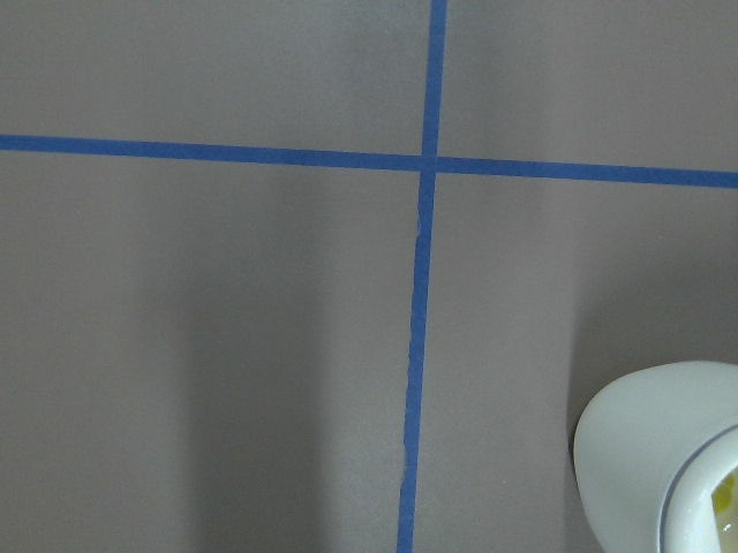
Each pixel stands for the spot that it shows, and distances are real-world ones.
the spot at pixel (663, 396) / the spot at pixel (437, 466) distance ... 14.2 centimeters
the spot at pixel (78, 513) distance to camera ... 35.0 centimeters
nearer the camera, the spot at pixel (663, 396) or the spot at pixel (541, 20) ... the spot at pixel (663, 396)
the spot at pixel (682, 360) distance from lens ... 34.1 centimeters
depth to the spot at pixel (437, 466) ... 34.5 centimeters
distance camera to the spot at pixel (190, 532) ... 34.9 centimeters
